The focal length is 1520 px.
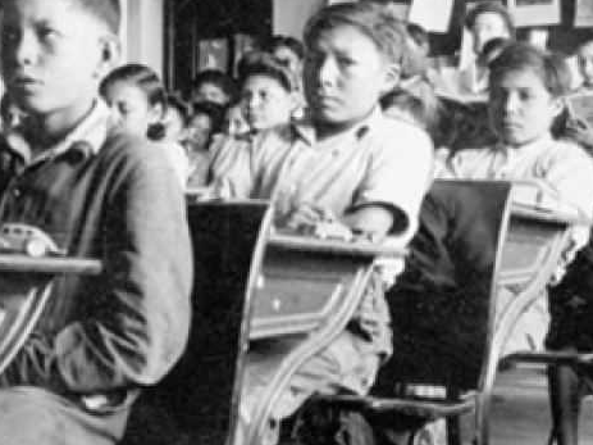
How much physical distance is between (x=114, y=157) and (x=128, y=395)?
0.88 ft

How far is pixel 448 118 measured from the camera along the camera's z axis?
4.66m

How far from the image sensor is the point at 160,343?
166 cm

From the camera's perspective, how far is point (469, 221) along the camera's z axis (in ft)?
8.70

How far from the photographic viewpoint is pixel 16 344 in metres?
1.51

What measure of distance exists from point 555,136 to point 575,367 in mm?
1999

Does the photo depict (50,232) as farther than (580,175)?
No

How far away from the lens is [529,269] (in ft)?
9.33

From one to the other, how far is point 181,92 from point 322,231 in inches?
170

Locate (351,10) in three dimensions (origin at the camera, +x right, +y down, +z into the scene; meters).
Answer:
(0.10, -0.37, 2.69)

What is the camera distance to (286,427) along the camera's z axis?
371 centimetres

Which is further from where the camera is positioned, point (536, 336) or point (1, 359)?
point (536, 336)

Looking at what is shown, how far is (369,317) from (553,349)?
1027mm

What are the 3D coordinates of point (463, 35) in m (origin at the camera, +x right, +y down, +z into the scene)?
(0.64, -0.72, 5.86)

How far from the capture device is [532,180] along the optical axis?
335 centimetres

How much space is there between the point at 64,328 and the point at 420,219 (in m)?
1.18

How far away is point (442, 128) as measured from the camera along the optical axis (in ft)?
15.1

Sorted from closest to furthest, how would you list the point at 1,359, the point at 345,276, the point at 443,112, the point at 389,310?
the point at 1,359, the point at 345,276, the point at 389,310, the point at 443,112

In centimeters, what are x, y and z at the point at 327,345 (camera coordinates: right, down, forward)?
(4, 18, 220)

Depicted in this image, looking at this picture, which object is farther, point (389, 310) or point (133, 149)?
point (389, 310)

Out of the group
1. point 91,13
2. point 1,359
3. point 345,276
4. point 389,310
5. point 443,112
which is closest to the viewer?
point 1,359

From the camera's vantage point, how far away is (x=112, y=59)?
74.0 inches

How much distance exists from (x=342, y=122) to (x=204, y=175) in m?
0.73
